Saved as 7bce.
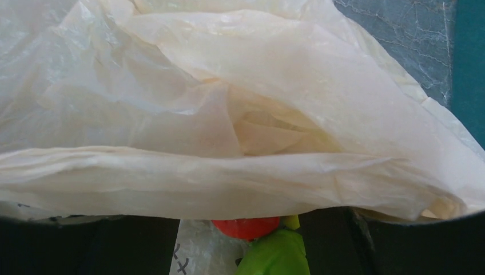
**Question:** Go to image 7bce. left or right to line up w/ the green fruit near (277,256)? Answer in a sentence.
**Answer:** With the gripper as reference, the green fruit near (277,256) sits to the right.

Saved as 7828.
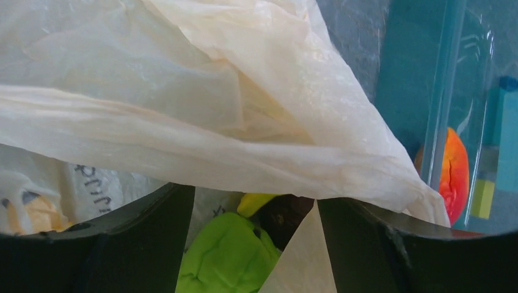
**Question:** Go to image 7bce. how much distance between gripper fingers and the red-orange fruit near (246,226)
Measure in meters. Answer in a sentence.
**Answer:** Measured from the fingertips, the red-orange fruit near (246,226) is 0.036 m away.

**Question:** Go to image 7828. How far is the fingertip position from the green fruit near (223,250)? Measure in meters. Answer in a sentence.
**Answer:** The green fruit near (223,250) is located 0.064 m from the end effector's fingertips.

